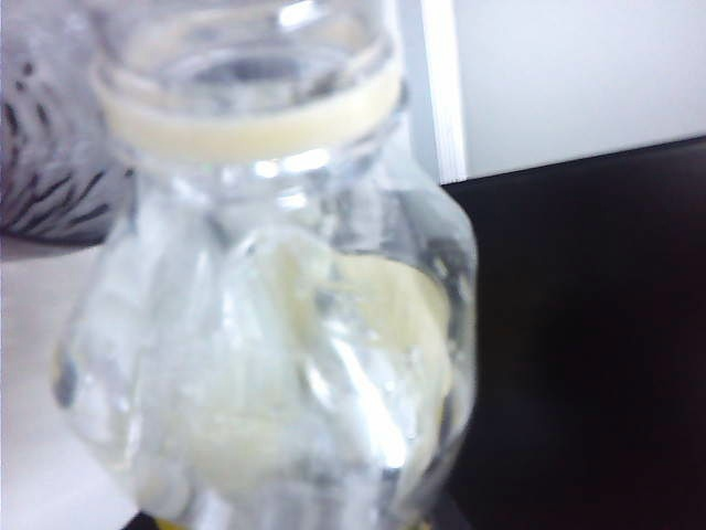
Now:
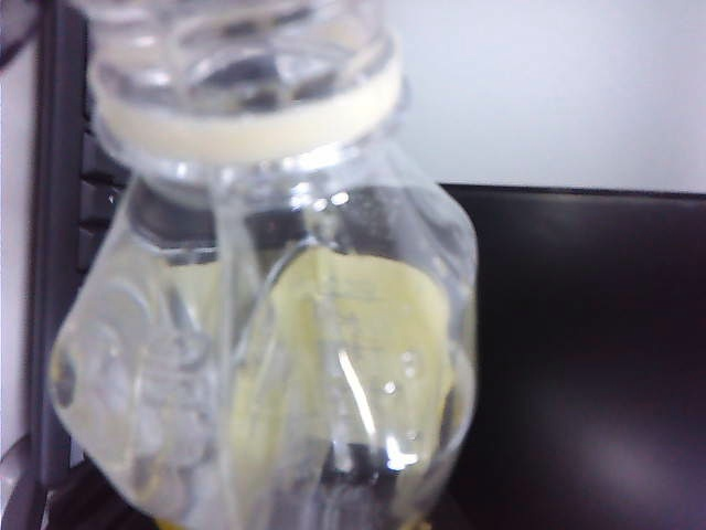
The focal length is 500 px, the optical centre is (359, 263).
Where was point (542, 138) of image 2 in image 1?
[668, 87]
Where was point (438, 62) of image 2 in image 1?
[538, 40]
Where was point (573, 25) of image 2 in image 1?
out of view
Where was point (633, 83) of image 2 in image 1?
out of view
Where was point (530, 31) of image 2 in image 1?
out of view
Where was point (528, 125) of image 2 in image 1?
[650, 77]
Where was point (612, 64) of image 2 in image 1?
out of view
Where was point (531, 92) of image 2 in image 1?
[645, 42]
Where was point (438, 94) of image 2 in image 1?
[544, 72]
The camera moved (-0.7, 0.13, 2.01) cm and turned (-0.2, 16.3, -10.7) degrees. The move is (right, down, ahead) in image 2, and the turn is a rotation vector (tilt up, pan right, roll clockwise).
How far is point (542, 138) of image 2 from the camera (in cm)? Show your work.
Match in image 1: (668, 87)
Lens distortion: small
Without the rotation = (668, 87) rotated by (0.2, -16.3, 10.7) degrees = (521, 148)
Disparity in x = 521 - 542 = -21 px
Pixels from centre = 521 - 359 = 162 px
Depth = (focal length · move right - pixels from centre · move ahead) / disparity = (500 · (-0.7) - 162 · 2.01) / (-21) = (-350 - 325.62) / (-21) = -675.62 / (-21) = 32.2 cm
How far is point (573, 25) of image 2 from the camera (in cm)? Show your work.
Match in image 1: out of view, so can't triangulate
Depth by eye ≈ 31.4 cm
